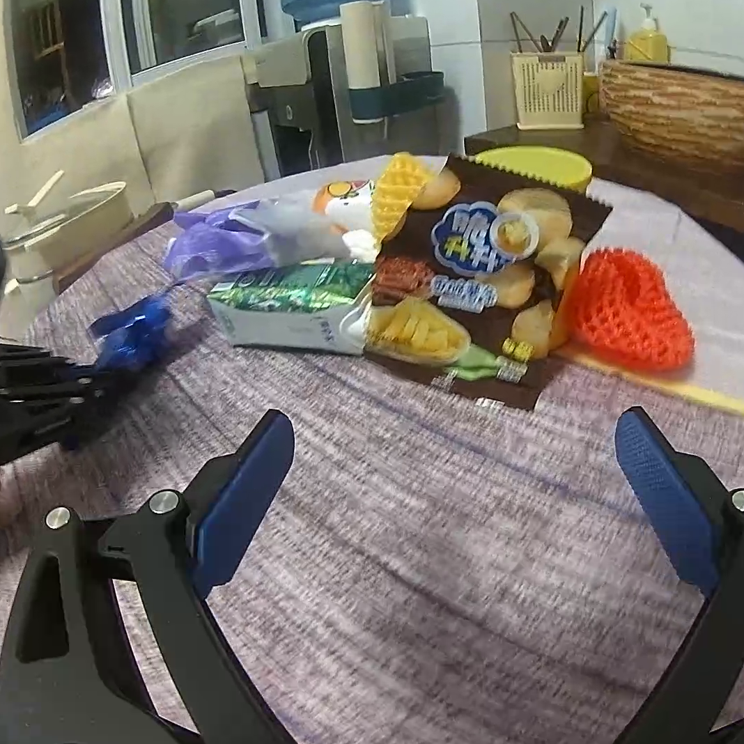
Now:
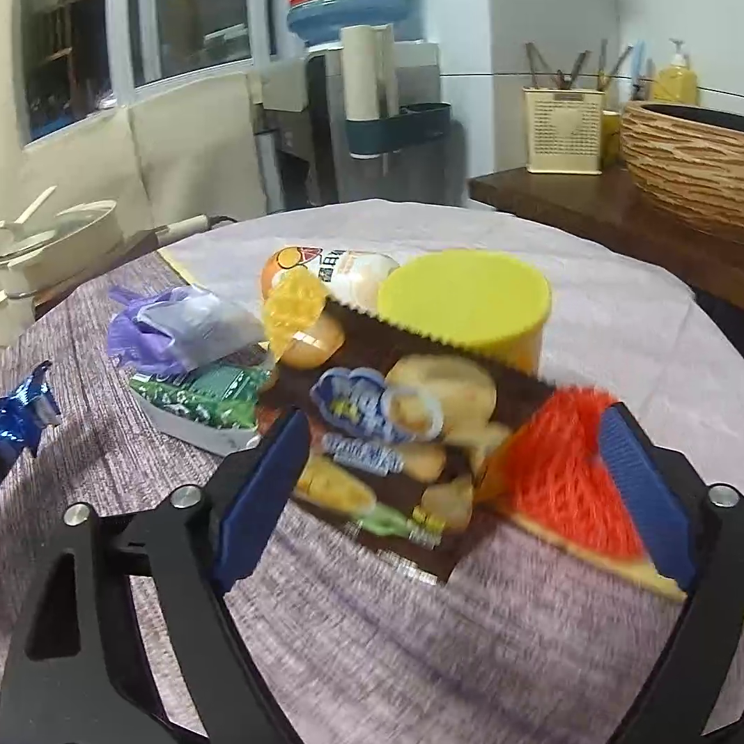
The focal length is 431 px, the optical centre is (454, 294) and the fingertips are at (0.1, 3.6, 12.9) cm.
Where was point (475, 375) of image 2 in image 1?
[558, 202]
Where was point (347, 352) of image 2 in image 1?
[463, 194]
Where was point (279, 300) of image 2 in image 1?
[392, 173]
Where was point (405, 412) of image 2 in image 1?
[509, 235]
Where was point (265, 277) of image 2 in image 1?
[317, 207]
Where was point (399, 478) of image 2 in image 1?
[493, 312]
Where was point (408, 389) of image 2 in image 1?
[512, 215]
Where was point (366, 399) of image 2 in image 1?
[477, 232]
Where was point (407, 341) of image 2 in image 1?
[510, 180]
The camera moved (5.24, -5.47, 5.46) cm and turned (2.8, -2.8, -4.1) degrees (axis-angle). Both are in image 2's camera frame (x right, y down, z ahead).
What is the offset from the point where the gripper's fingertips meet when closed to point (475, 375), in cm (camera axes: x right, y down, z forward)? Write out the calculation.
In image 1: (558, 202)
Lens distortion: small
Corrected for the turn = (558, 202) rotated by (-2.8, 2.8, 4.1) degrees = (585, 231)
Shift in y = 231 - 375 = -144 px
Pixels from centre = 231 - 294 = -63 px
Depth = (focal length × move down - pixels from centre × move ahead) / shift = (431 × (-5.47) - (-63) × 5.46) / (-144) = (-2357.57 - (-343.98)) / (-144) = -2013.59 / (-144) = 14.0 cm
Right of the camera = (x - centre x) × depth / focal length = (475 - 454) × 14.0 / 431 = 0.7 cm
Down from the camera = (y - centre y) × depth / focal length = (375 - 294) × 14.0 / 431 = 2.6 cm
From the fingertips = (right, down, depth) - fingertips = (0.7, 2.6, 14.0) - (0.1, 3.6, 12.9) = (0.6, -1.0, 1.1) cm
If I closed now, would that point be between the fingertips? maybe
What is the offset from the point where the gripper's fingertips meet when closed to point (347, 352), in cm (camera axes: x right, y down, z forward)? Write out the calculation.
In image 1: (463, 194)
Lens distortion: small
Corrected for the turn = (463, 194) rotated by (-2.8, 2.8, 4.1) degrees = (490, 217)
Shift in x = 490 - 347 = 143 px
Pixels from centre = 490 - 454 = 36 px
Depth = (focal length × move right - pixels from centre × move ahead) / shift = (431 × 5.24 - 36 × 5.46) / 143 = (2258.44 - 196.56) / 143 = 2061.88 / 143 = 14.4 cm
Right of the camera = (x - centre x) × depth / focal length = (347 - 454) × 14.4 / 431 = -3.6 cm
Down from the camera = (y - centre y) × depth / focal length = (352 - 294) × 14.4 / 431 = 1.9 cm
From the fingertips = (right, down, depth) - fingertips = (-3.6, 1.9, 14.4) - (0.1, 3.6, 12.9) = (-3.7, -1.7, 1.5) cm
If I closed now, would that point be between the fingertips? no
